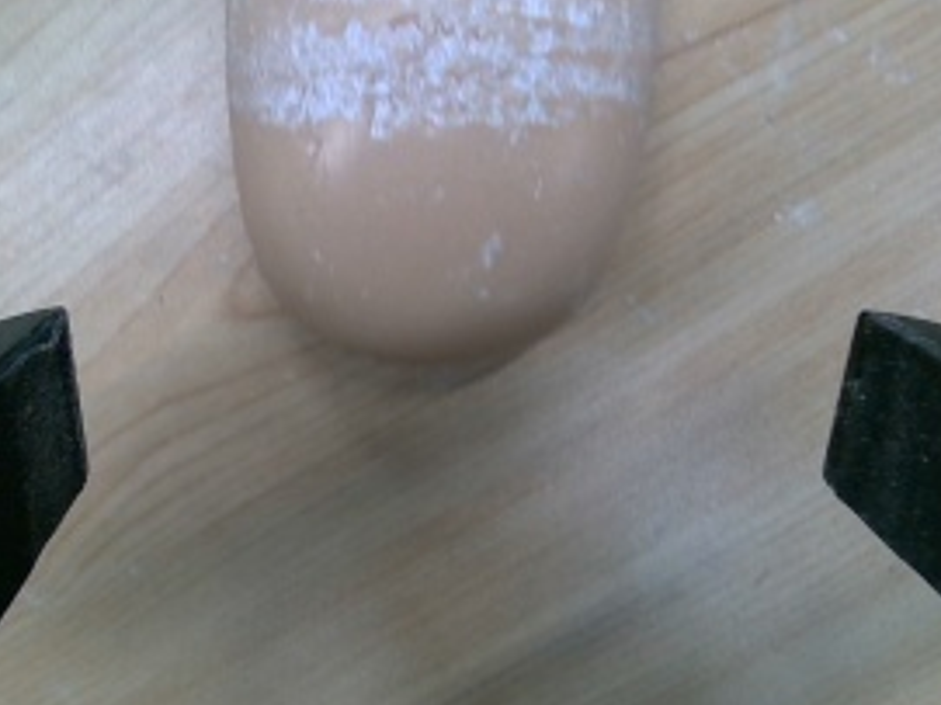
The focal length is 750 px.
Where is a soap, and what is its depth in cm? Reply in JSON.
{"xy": [439, 116], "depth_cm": 9.2}
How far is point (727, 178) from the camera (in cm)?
11.8
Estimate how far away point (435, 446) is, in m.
0.126
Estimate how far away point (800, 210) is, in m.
0.119
